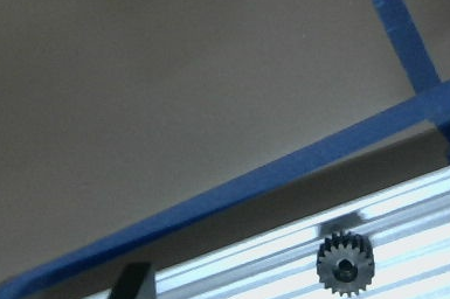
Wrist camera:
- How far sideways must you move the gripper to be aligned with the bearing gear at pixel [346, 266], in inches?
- right 0.6 in
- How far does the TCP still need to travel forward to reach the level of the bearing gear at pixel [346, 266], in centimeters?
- 4.2 cm
